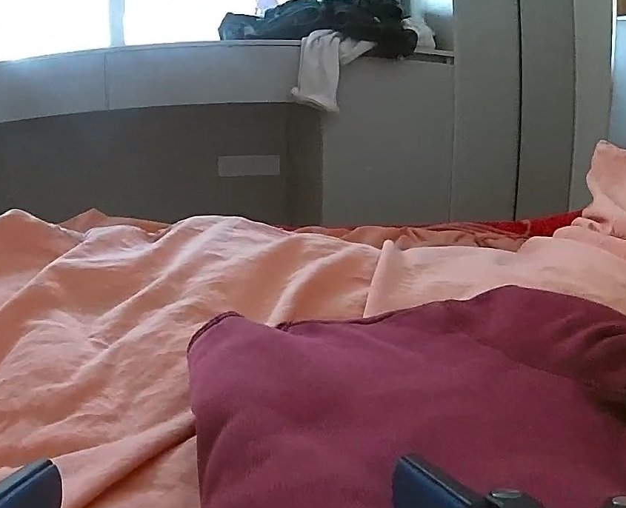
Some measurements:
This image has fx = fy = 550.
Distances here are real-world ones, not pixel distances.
The point at (543, 138) lies at a distance from the point at (497, 62) of about 0.34 m.
Of the pair the point at (497, 62) and the point at (616, 64), the one farther out is the point at (497, 62).
The depth offset of the point at (80, 96) relative to the point at (568, 408) is 1.37 m.
In the real scene, the point at (616, 64) and the point at (80, 96) are separated by 1.62 m, point to point.
In camera coordinates, the point at (128, 215) has a depth of 2.18 m.
Measured from the camera, the farther of the point at (543, 138) and the point at (531, 281) is the point at (543, 138).
